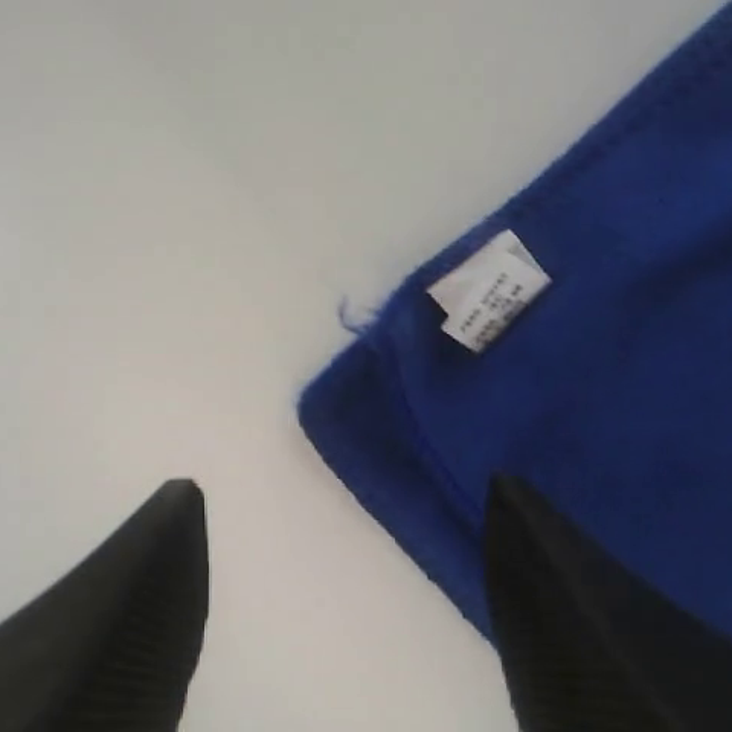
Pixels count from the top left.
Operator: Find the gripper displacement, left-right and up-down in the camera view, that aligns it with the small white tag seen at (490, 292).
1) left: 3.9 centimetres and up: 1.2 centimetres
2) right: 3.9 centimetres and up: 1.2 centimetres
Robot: 2)
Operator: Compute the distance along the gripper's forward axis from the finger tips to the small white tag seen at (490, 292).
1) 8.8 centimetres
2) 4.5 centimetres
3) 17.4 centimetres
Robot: 1)
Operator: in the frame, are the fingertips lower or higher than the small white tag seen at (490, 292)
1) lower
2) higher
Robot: 1)
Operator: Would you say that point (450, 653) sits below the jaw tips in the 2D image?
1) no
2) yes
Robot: 2)
